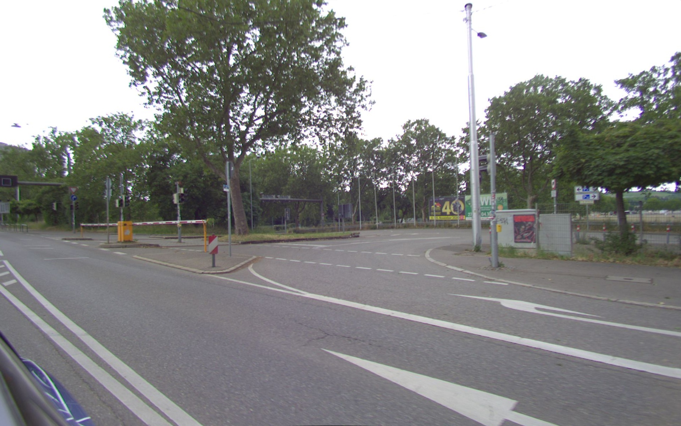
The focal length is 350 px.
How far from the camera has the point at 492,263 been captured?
9426mm

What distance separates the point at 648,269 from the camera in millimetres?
8022

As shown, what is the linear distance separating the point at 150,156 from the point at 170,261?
31828 mm

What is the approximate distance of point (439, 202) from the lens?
4411 cm

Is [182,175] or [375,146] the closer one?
[182,175]

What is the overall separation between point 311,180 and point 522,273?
5552 cm

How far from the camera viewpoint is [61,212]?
143 feet

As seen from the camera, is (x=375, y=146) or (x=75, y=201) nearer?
(x=75, y=201)

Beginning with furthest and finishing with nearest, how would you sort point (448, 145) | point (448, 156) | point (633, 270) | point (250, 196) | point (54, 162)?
point (54, 162) > point (448, 145) > point (448, 156) > point (250, 196) > point (633, 270)

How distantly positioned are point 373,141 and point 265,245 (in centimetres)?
3432

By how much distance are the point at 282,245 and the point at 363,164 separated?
114ft

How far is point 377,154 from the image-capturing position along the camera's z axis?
49.6 meters

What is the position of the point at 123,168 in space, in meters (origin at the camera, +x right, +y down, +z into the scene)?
(-23.91, -4.80, 39.94)

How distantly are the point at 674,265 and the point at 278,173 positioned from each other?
54.1 meters

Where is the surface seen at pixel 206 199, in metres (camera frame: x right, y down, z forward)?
(-13.26, -1.22, 36.51)

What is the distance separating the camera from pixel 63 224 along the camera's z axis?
45154mm

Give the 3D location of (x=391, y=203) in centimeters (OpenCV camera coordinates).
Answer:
(781, -116, 4936)

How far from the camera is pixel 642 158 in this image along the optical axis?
8.37 m

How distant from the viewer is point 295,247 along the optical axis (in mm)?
17233

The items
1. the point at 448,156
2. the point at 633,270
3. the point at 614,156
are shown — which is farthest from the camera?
the point at 448,156

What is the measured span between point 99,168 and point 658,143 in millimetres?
43023

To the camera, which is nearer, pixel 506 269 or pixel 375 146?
pixel 506 269

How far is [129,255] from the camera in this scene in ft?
47.1
